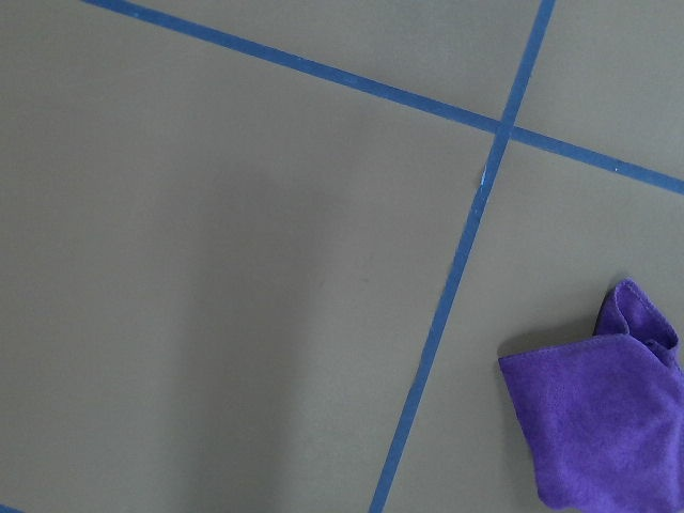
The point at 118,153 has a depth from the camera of 37.1 cm.
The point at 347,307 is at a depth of 37.2 cm.
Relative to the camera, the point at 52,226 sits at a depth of 37.3 cm.
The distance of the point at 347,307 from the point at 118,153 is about 20.8 cm.
